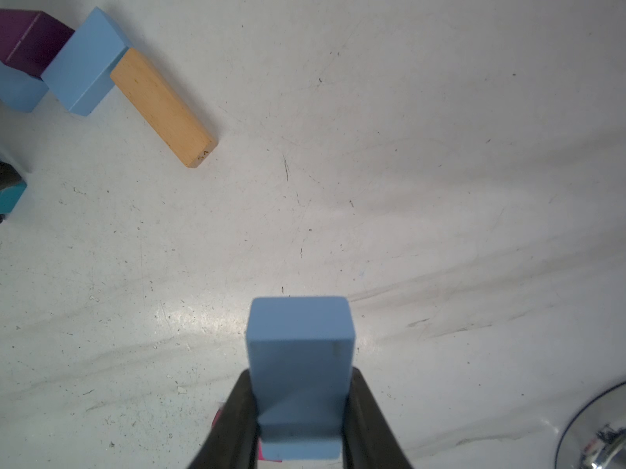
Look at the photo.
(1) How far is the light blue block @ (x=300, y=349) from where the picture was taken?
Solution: I'd say 6.7 cm.
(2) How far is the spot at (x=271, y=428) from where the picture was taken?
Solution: I'd say 8.2 cm.
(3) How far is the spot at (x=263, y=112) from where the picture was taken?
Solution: I'd say 18.3 cm.
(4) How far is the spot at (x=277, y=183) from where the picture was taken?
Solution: I'd say 19.1 cm.
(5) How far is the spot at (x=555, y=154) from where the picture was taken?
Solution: I'd say 18.2 cm.
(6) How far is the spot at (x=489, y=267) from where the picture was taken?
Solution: I'd say 19.7 cm.
